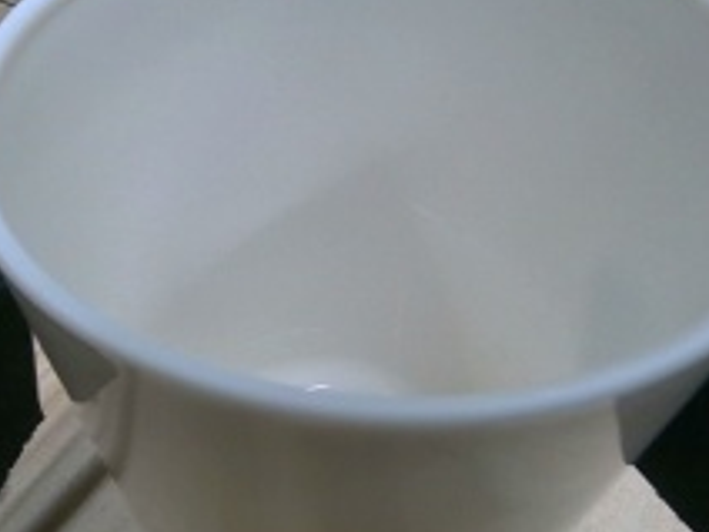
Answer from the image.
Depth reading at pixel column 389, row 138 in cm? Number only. 9.9
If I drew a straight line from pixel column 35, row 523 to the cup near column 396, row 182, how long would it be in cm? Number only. 9.6
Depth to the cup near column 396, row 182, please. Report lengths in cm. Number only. 10.3
